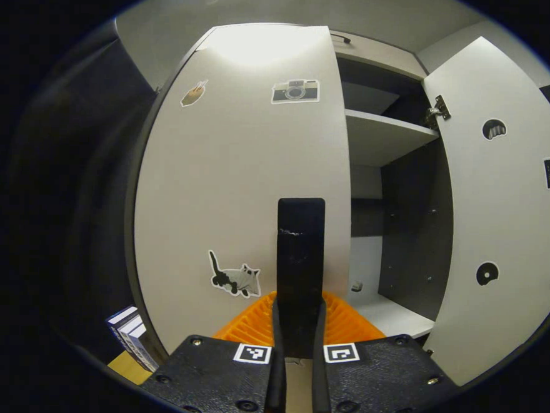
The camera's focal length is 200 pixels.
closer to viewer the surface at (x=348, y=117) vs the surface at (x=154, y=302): the surface at (x=154, y=302)
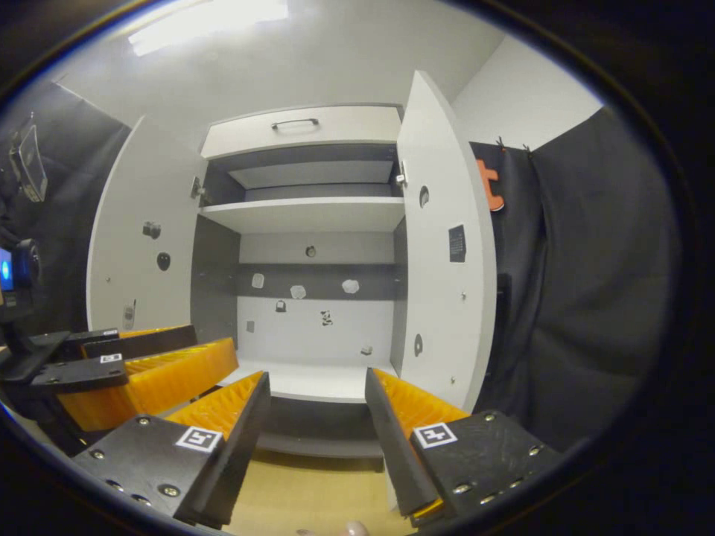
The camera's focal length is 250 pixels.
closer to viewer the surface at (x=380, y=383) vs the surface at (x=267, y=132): the surface at (x=380, y=383)
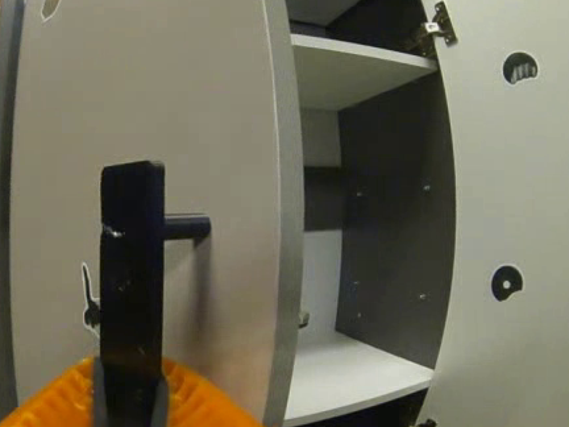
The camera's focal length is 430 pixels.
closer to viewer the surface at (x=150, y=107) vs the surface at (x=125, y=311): the surface at (x=125, y=311)
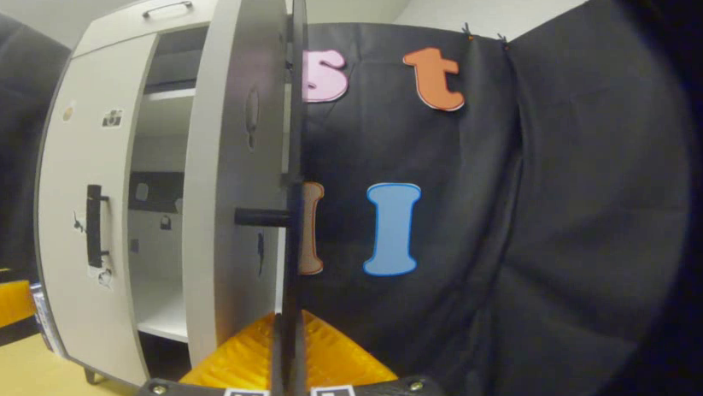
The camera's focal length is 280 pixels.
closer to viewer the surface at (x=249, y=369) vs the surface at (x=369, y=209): the surface at (x=249, y=369)
